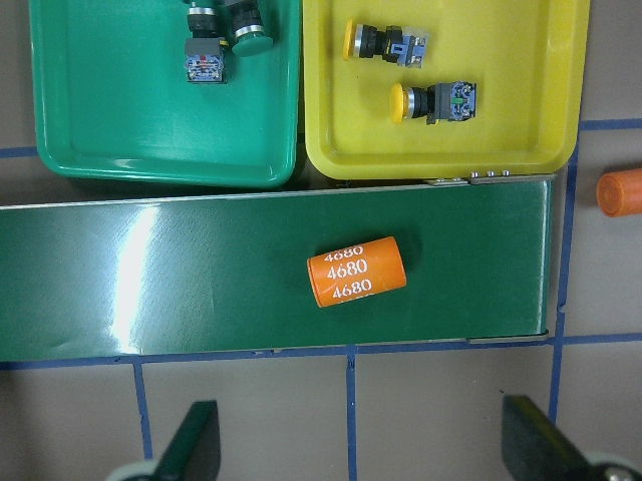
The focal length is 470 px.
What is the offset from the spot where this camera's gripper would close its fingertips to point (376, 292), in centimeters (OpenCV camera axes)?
(3.7, -1.1, 26.3)

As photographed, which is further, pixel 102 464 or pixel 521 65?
pixel 102 464

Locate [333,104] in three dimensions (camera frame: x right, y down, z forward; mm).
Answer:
(11, -138, 474)

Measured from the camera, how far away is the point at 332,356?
53.7 centimetres

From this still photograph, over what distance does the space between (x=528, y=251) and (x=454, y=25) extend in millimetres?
233

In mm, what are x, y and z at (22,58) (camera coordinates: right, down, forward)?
(-300, -182, 463)

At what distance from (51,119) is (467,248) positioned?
0.422m

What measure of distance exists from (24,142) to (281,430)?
0.426 m

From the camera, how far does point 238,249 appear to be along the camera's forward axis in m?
0.434

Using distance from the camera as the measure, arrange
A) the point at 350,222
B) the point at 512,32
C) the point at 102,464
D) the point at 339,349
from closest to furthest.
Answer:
the point at 350,222 < the point at 512,32 < the point at 339,349 < the point at 102,464

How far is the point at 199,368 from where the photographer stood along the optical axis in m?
0.540

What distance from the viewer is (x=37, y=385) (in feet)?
1.781

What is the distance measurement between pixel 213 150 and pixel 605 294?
0.460 m

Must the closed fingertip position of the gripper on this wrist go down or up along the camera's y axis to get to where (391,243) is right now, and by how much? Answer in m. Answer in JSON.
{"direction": "up", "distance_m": 0.055}

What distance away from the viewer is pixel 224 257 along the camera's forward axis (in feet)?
1.429

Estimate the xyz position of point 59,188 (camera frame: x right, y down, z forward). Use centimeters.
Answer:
(-27.8, -5.5, 49.2)

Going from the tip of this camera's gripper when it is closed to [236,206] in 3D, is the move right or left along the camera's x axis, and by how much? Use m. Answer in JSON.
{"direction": "left", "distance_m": 0.091}

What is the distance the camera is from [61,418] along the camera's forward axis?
1.816ft

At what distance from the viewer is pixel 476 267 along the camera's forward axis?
44.1 cm

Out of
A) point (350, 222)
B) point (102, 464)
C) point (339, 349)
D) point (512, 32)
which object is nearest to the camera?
point (350, 222)

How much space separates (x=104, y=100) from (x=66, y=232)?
14.2cm

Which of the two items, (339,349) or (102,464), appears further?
(102,464)

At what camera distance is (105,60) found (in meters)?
0.463

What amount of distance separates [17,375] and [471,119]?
1.917 ft

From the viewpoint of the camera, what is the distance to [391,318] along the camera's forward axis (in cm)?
45.1

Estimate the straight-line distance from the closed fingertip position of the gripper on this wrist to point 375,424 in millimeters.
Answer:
433

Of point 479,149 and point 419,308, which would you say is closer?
point 419,308
